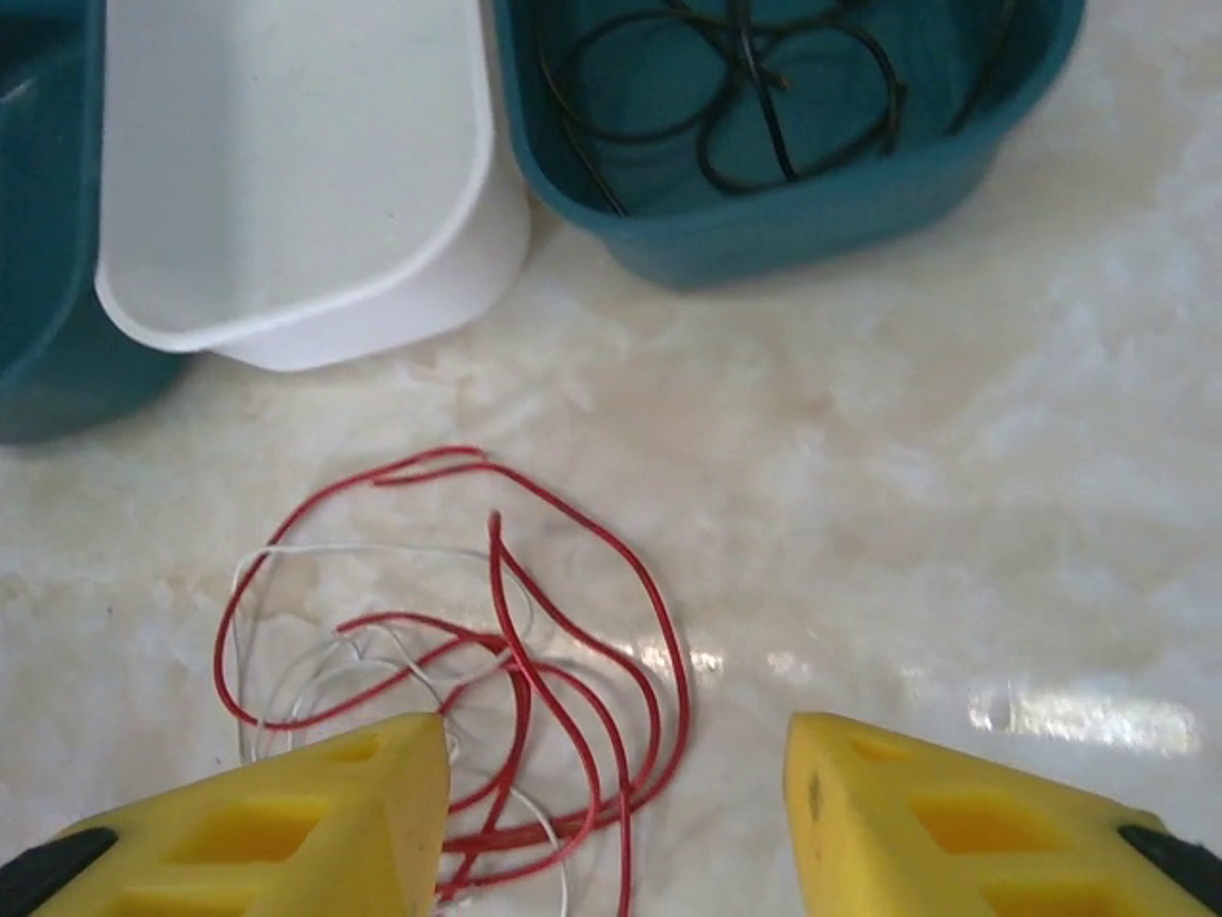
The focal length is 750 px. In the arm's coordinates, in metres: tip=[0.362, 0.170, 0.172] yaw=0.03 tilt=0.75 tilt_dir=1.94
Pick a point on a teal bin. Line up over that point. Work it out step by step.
Teal bin: pixel (73, 373)
Spot straight below the gripper: (761, 694)
Gap right in the picture ≈ -0.248 m
Gap up in the picture ≈ 0.117 m
Picture right, in the arm's axes = (cos(yaw), sin(yaw)) = (cos(0.03), sin(0.03)) = (1.000, 0.030)
Picture up, in the arm's axes = (-sin(yaw), cos(yaw)) = (-0.030, 1.000)
Move = gap right × picture right + gap up × picture up = -0.248 × (1.000, 0.030) + 0.117 × (-0.030, 1.000) = (-0.252, 0.110) m
Goal = tip + move = (0.362, 0.170) + (-0.252, 0.110) = (0.110, 0.280) m
Length of the move = √((-0.252)² + 0.110²) = 0.275 m
Lined up before moving (within 0.02 m)? 0.275 ≥ 0.02, so no
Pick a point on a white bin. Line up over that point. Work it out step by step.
White bin: pixel (316, 199)
Spot straight below the gripper: (761, 694)
Gap right in the picture ≈ -0.185 m
Gap up in the picture ≈ 0.210 m
Picture right, in the arm's axes = (cos(yaw), sin(yaw)) = (cos(0.03), sin(0.03)) = (1.000, 0.030)
Picture up, in the arm's axes = (-sin(yaw), cos(yaw)) = (-0.030, 1.000)
Move = gap right × picture right + gap up × picture up = -0.185 × (1.000, 0.030) + 0.210 × (-0.030, 1.000) = (-0.191, 0.204) m
Goal = tip + move = (0.362, 0.170) + (-0.191, 0.204) = (0.171, 0.374) m
Length of the move = √((-0.191)² + 0.204²) = 0.279 m
Lined up before moving (within 0.02 m)? 0.279 ≥ 0.02, so no
